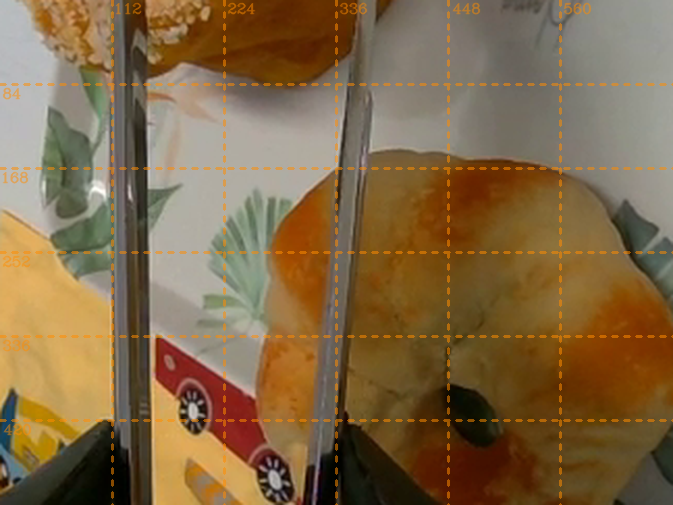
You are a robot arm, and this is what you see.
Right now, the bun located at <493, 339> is 7 centimeters from the gripper tips.
